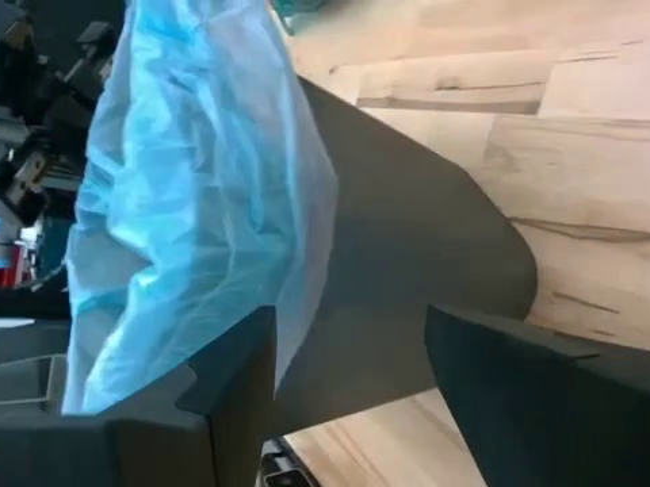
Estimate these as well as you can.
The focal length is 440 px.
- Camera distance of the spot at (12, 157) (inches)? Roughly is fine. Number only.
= 12
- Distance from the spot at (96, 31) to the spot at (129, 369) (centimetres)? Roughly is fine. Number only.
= 34
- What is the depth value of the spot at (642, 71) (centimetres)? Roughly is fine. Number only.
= 25
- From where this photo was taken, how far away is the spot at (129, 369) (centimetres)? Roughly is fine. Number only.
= 11
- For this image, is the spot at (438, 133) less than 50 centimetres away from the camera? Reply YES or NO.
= YES.
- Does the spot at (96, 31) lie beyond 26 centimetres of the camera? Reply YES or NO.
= YES.
